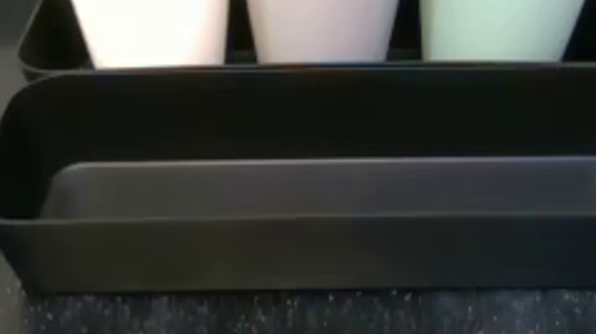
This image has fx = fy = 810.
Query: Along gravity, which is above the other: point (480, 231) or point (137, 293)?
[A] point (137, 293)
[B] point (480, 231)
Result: B
